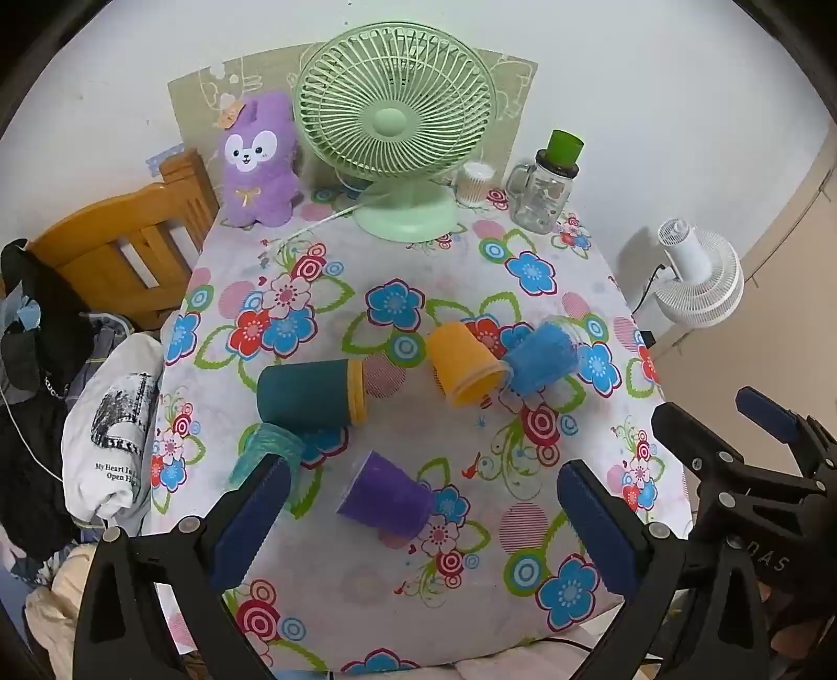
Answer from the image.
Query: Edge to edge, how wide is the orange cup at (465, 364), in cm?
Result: About 6.3 cm, judging by the image.
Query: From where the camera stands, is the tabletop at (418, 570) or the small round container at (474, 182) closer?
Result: The tabletop is nearer.
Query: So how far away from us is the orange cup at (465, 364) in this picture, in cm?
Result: About 30.9 cm.
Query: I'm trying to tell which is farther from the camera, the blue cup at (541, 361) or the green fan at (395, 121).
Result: I think the blue cup.
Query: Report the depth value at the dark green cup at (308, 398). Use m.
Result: Roughly 0.291 m.
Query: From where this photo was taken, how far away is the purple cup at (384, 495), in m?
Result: I'd say 0.251 m.
